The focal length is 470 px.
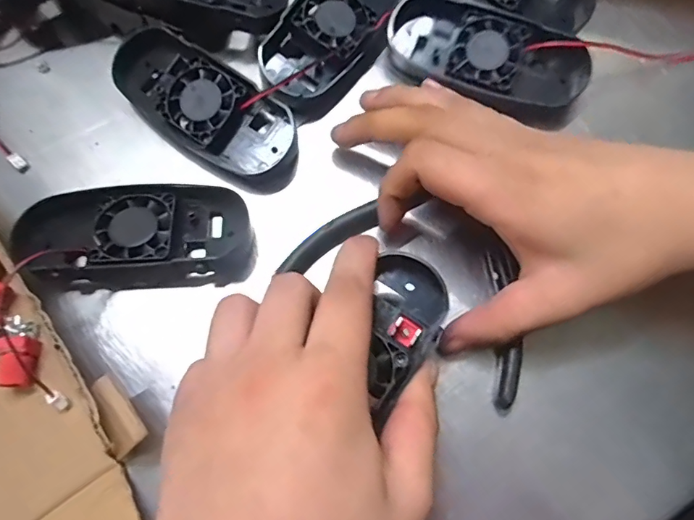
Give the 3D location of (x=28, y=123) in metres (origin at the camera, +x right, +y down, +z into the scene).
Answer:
(-0.203, -0.087, 0.301)

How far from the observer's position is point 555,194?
19.8cm

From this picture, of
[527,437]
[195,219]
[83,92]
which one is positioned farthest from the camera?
[527,437]

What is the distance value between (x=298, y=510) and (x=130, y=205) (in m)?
0.177

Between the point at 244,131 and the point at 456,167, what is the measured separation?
125mm

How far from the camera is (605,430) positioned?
0.352 meters

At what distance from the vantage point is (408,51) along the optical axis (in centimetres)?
28.6

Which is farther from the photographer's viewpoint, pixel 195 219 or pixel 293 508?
pixel 195 219

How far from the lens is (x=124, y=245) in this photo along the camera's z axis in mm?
235

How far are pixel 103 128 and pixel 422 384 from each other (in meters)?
0.281

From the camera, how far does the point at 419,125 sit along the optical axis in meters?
0.228

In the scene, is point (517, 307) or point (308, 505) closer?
point (308, 505)

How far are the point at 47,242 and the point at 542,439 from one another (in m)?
0.358

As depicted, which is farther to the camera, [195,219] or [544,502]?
[544,502]

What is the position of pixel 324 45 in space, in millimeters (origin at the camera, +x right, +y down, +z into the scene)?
(-13, -125, 276)

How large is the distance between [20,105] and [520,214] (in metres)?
0.306

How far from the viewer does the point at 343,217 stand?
24.5 centimetres

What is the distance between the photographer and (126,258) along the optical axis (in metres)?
0.231

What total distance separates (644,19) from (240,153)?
0.872 ft

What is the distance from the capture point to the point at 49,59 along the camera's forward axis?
30.6 cm

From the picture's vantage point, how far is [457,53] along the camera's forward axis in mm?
274

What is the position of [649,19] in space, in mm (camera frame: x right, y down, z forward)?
(190, -151, 298)

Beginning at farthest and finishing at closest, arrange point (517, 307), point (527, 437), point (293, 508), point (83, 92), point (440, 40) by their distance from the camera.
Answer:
point (527, 437) → point (83, 92) → point (440, 40) → point (517, 307) → point (293, 508)
